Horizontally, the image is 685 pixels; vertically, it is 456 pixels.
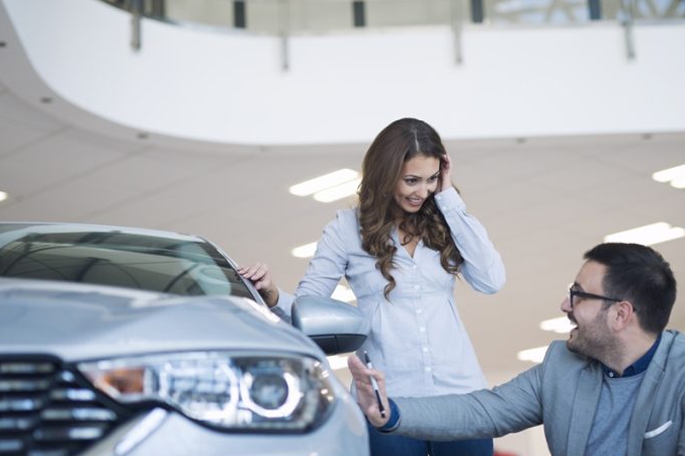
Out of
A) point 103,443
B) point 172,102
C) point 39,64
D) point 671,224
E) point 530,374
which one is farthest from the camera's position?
point 671,224

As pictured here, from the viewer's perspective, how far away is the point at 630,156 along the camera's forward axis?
7.50 meters

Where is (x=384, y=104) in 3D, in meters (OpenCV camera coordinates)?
(0.29, -0.83, 7.10)

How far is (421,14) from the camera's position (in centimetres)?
821

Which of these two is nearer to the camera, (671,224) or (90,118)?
(90,118)

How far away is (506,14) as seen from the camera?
324 inches

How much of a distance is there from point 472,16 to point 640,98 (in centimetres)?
180

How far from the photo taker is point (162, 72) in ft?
22.6

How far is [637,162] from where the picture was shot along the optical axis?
7.64m

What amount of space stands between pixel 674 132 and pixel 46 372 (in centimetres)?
634

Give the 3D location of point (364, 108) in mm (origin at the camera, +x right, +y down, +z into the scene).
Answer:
(151, -804, 7077)

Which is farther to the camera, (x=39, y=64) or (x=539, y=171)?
(x=539, y=171)

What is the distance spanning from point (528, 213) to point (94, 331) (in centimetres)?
770

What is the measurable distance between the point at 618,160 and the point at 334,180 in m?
2.09

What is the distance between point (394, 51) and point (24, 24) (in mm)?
2652

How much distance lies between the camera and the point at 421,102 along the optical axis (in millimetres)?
7127

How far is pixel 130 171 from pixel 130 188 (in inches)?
16.3

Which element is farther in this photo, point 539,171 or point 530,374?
point 539,171

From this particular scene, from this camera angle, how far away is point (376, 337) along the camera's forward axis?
2.65 meters

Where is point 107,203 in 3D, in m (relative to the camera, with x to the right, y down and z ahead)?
(-1.86, -0.19, 8.36)

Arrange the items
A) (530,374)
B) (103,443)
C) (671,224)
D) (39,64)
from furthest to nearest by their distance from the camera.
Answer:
(671,224) > (39,64) > (530,374) > (103,443)

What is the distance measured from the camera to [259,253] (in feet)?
32.6

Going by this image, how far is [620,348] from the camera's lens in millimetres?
2276
